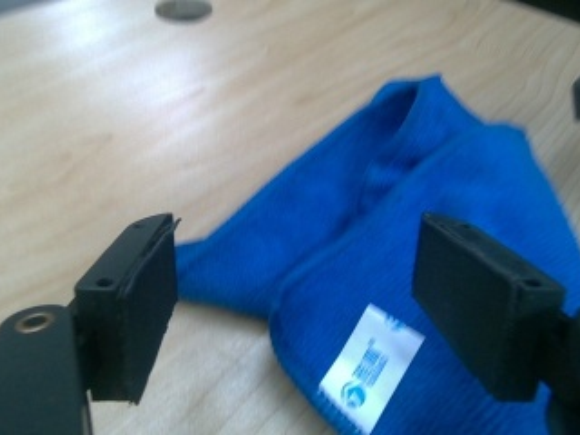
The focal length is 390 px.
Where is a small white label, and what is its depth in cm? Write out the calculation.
Position in the image: (361, 379)
Endpoints: (343, 411), (398, 321)
Size in pixels = sqrt((398 - 343)^2 + (411 - 321)^2) = 105 px
Real size ≈ 3.7 cm
Depth = focal length * real size / size in pixels = 390 * 3.7 / 105 = 13.7 cm
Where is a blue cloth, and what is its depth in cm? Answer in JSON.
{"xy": [305, 258], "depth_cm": 16.4}
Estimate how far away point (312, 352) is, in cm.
14.1
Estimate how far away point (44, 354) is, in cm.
5.7
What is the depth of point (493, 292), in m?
0.072
